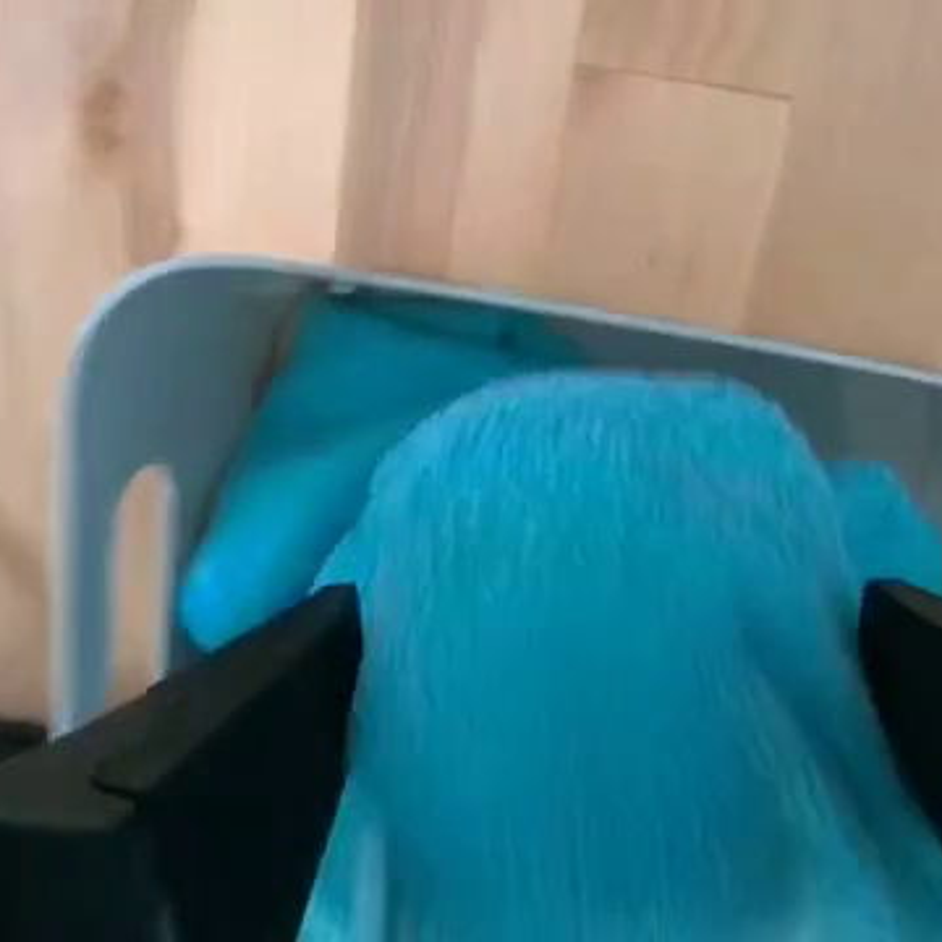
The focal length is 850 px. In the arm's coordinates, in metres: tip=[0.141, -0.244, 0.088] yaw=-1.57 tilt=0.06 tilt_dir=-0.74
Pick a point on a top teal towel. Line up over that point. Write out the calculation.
Top teal towel: at (600, 524)
Going straight down, the gripper lands at: (609, 627)
Gap right in the picture ≈ -0.002 m
Gap up in the picture ≈ 0.016 m
Picture right, in the arm's axes = (cos(yaw), sin(yaw)) = (cos(-1.57), sin(-1.57)) = (0.001, -1.000)
Picture up, in the arm's axes = (-sin(yaw), cos(yaw)) = (1.000, 0.001)
Move = gap right × picture right + gap up × picture up = -0.002 × (0.001, -1.000) + 0.016 × (1.000, 0.001) = (0.016, 0.002) m
Target = tip + move = (0.141, -0.244) + (0.016, 0.002) = (0.157, -0.242) m
Distance to move = √(0.016² + 0.002²) = 0.016 m
Lined up to begin with (within 0.02 m)? 0.016 < 0.02, so yes
